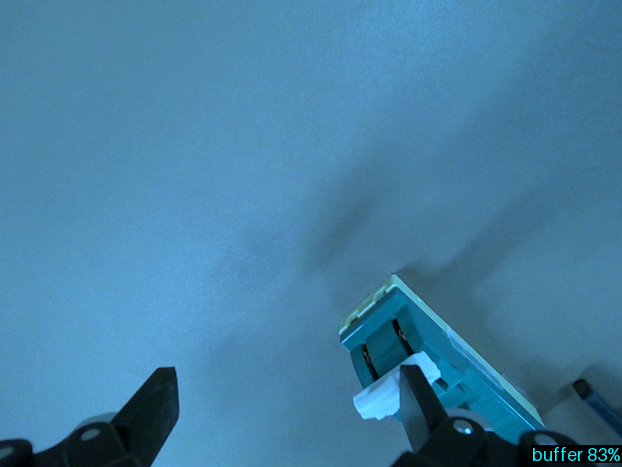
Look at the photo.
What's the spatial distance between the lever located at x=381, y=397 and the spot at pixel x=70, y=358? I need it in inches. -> 9.2
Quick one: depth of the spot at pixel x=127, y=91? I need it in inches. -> 8.4
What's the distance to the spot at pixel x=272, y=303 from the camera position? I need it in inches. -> 9.1
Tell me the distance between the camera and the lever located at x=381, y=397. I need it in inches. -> 6.4
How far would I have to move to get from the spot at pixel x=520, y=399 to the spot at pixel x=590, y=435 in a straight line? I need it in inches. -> 2.1
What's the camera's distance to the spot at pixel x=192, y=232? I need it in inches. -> 9.0
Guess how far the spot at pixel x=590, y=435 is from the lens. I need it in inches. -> 8.7
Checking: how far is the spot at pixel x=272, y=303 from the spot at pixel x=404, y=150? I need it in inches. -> 4.6
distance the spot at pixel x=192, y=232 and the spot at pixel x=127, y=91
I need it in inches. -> 3.4
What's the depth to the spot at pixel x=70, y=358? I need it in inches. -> 10.6
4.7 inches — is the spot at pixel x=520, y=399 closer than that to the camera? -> No
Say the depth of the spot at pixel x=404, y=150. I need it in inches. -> 7.7
